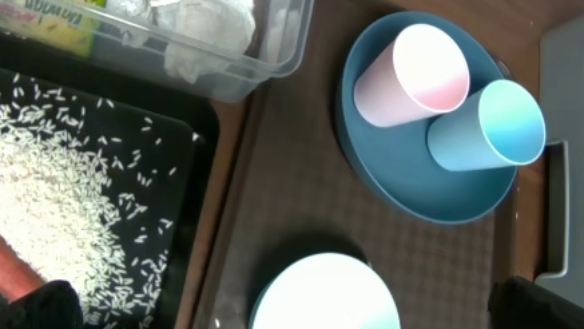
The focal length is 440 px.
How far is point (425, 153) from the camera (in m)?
0.436
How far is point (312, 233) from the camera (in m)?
0.375
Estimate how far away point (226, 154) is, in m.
0.364
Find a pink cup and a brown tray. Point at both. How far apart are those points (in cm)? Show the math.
Pink cup: pixel (410, 87), depth ≈ 35.9 cm
Brown tray: pixel (304, 209), depth ≈ 37.8 cm
Difference in the image plane ≈ 13.5 cm
Depth difference = 37.8 − 35.9 = 1.9 cm
Distance = √(difference in the image plane² + depth difference²) = √(13.5² + 1.9²) = 13.6 cm
